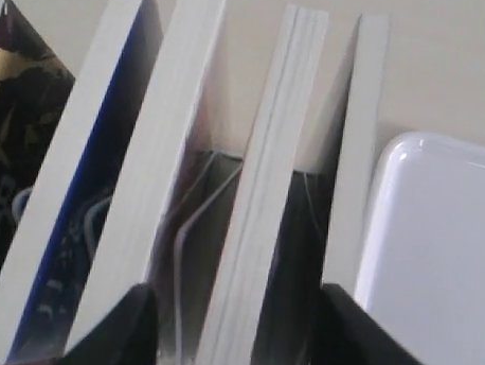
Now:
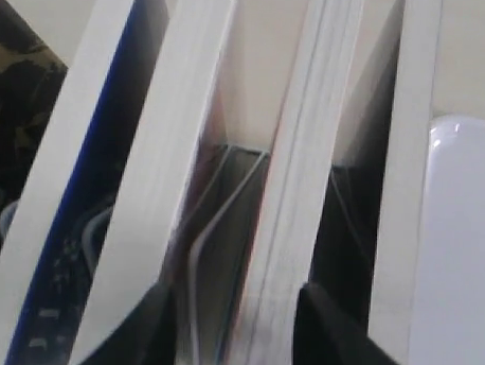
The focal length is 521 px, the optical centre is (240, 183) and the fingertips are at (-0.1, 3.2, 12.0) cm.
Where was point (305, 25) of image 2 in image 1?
[276, 48]
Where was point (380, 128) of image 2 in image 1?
[337, 141]
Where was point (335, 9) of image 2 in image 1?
[301, 35]
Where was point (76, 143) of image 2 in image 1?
[80, 146]
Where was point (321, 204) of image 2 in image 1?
[282, 209]
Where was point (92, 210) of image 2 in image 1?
[93, 199]
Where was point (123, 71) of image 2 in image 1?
[123, 82]
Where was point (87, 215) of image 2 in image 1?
[88, 203]
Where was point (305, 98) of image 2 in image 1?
[274, 111]
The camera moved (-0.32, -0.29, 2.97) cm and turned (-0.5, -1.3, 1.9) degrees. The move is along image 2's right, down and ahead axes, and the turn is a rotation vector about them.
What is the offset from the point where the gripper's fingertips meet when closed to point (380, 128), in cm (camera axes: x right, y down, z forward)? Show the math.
Same point in image 1: (337, 141)
Lens distortion: small
With the camera's turn undone = (337, 141) rotated by (0.5, 1.3, -1.9) degrees = (348, 133)
Shift in x = 348 - 380 = -32 px
Pixels from centre = 348 - 240 = 108 px
Depth = (focal length * move right - pixels from centre * move ahead) / shift = (521 * (-0.32) - 108 * 2.97) / (-32) = (-166.72 - 320.76) / (-32) = -487.48 / (-32) = 15.2 cm
Right of the camera = (x - centre x) * depth / focal length = (380 - 240) * 15.2 / 521 = 4.1 cm
Down from the camera = (y - centre y) * depth / focal length = (128 - 183) * 15.2 / 521 = -1.6 cm
From the fingertips = (right, down, depth) - fingertips = (4.1, -1.6, 15.2) - (-0.1, 3.2, 12.0) = (4.2, -4.8, 3.2) cm
Between the fingers? no
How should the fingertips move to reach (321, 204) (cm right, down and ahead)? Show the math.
Same point in image 1: (282, 209)
Lens distortion: small
With the camera's turn undone = (282, 209) rotated by (0.5, 1.3, -1.9) degrees = (295, 203)
Shift in x = 295 - 321 = -26 px
Pixels from centre = 295 - 240 = 55 px
Depth = (focal length * move right - pixels from centre * move ahead) / shift = (521 * (-0.32) - 55 * 2.97) / (-26) = (-166.72 - 163.35) / (-26) = -330.07 / (-26) = 12.7 cm
Right of the camera = (x - centre x) * depth / focal length = (321 - 240) * 12.7 / 521 = 2.0 cm
Down from the camera = (y - centre y) * depth / focal length = (204 - 183) * 12.7 / 521 = 0.5 cm
From the fingertips = (right, down, depth) - fingertips = (2.0, 0.5, 12.7) - (-0.1, 3.2, 12.0) = (2.1, -2.7, 0.7) cm
Between the fingers? no
